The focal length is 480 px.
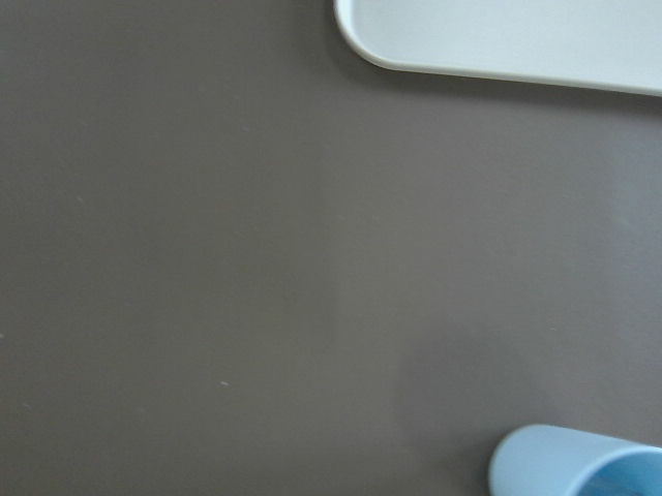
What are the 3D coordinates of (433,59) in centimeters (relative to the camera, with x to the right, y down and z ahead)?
(5.8, -10.9, 27.4)

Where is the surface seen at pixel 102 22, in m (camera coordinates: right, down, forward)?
(-0.128, -0.128, 0.269)

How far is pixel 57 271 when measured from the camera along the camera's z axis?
249mm

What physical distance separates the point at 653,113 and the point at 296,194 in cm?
21.5

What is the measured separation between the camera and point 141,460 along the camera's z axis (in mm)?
239

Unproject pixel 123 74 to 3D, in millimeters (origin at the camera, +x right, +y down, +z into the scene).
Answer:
(-115, -97, 265)

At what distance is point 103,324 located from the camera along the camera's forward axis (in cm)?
24.7

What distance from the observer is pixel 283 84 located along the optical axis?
0.885 ft

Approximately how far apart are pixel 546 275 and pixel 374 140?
0.121 meters

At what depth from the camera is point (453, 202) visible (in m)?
0.267

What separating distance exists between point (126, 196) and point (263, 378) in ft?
0.395

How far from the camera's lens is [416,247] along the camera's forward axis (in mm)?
262

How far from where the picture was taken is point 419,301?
25.8 cm

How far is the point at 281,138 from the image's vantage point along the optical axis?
0.872ft

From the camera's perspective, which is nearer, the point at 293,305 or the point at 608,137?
the point at 293,305

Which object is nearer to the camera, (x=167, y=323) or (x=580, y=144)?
(x=167, y=323)

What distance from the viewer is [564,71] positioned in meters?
0.279

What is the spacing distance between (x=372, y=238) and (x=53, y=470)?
199mm

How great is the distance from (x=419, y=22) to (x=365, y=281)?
153 millimetres

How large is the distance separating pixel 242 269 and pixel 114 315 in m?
0.069

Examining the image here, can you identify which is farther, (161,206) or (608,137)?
(608,137)
